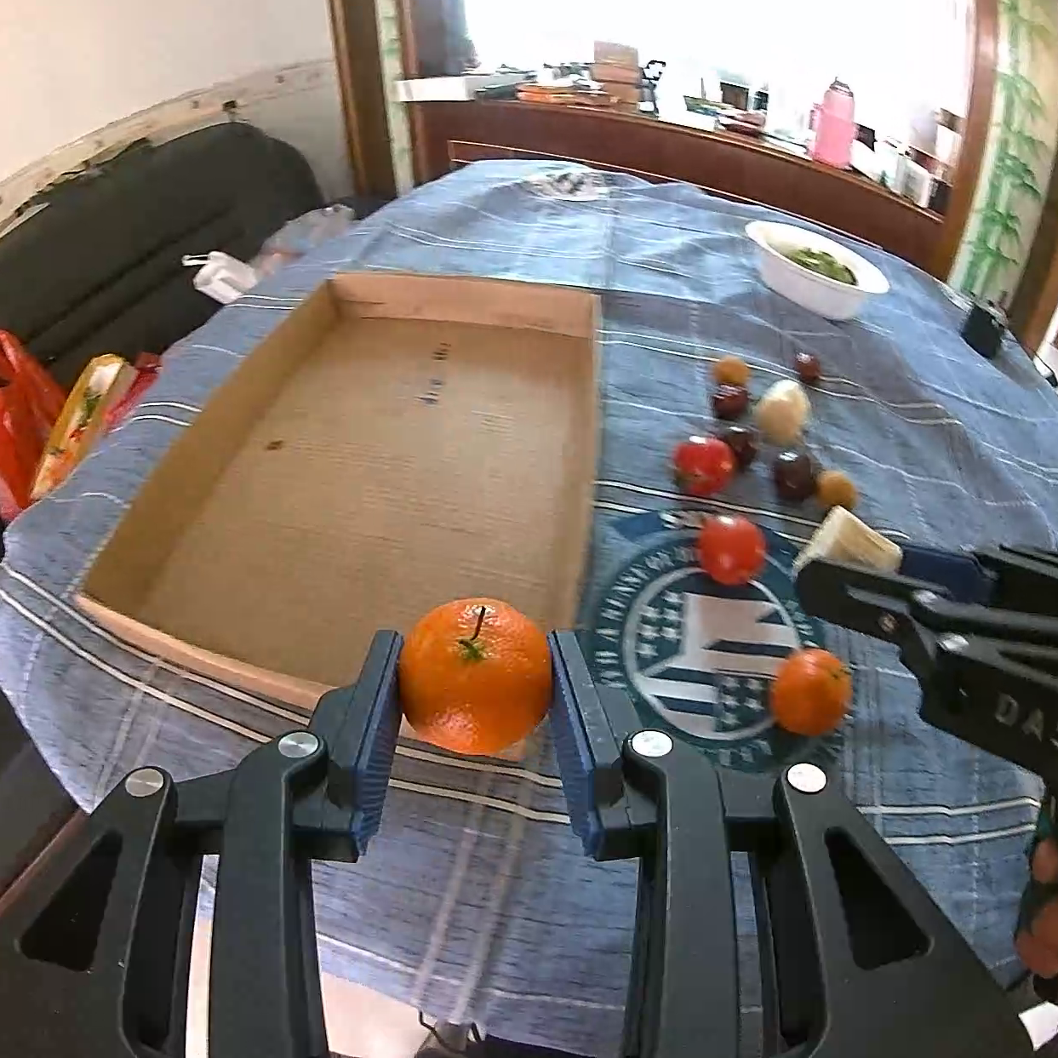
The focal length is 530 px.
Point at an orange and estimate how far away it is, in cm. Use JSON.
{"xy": [472, 664], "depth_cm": 9.9}
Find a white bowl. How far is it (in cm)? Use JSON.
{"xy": [813, 291], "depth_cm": 36.6}
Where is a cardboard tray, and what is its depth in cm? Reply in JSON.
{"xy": [397, 456], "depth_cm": 28.3}
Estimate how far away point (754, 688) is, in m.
0.193
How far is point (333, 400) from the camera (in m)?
0.318
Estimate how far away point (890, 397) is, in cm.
31.5
